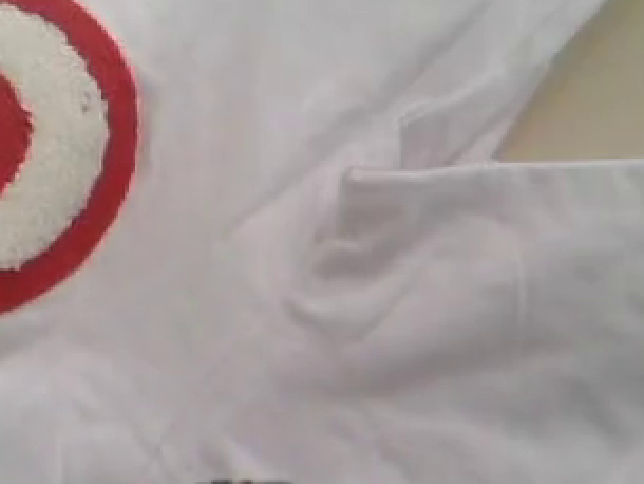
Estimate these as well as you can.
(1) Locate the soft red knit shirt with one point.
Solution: No soft red knit shirt in view, so I can't say.
(2) Please compute the straight-line distance between point <20, 265> and the shirt at <564, 375>. No need to be exact.
Solution: Between point <20, 265> and the shirt at <564, 375>, the distance is 141 mm.
